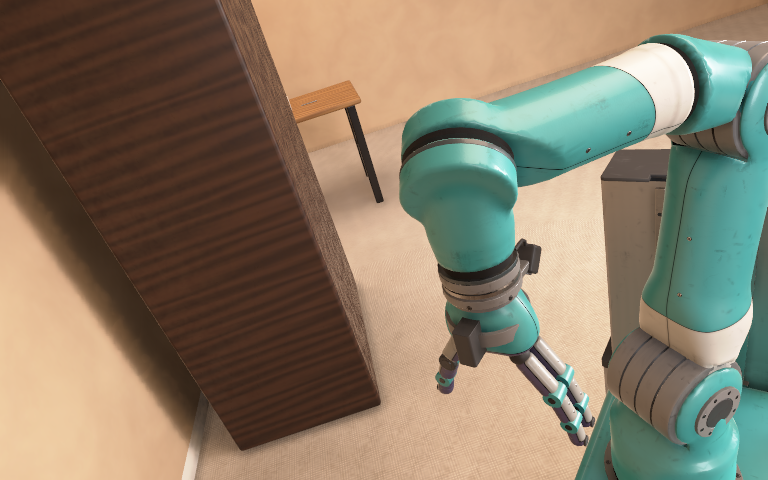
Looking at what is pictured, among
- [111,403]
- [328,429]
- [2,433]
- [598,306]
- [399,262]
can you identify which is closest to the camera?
[2,433]

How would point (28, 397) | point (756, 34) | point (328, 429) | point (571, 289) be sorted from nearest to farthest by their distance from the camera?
point (28, 397), point (328, 429), point (571, 289), point (756, 34)

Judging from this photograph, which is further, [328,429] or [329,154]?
[329,154]

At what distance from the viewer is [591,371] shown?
1937 millimetres

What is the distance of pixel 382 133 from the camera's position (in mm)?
5186

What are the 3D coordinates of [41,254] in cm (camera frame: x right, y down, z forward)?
(-106.4, 4.5, 155.0)

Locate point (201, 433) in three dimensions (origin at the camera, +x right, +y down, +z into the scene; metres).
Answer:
(-0.807, 0.855, 2.205)

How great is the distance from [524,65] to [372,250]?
10.529 feet

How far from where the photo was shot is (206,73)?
4.548 feet

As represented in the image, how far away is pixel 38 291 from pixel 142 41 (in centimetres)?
79.8

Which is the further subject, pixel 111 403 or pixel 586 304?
pixel 586 304

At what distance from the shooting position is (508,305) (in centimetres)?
36.1

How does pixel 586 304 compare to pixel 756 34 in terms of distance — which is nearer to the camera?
pixel 586 304

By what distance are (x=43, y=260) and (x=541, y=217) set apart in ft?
8.079

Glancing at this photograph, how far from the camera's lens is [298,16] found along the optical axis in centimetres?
469.1

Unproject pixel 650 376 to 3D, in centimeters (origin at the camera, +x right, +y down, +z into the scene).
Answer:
(27.1, 13.9, 50.8)

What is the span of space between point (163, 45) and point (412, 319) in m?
1.653

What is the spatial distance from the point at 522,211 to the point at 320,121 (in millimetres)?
2780

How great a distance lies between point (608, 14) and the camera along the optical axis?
16.911 ft

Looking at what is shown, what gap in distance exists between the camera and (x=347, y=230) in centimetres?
352.5

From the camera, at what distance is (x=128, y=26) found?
1.304m

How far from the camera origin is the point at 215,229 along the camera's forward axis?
1.600 metres

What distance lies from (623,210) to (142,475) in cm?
174.9
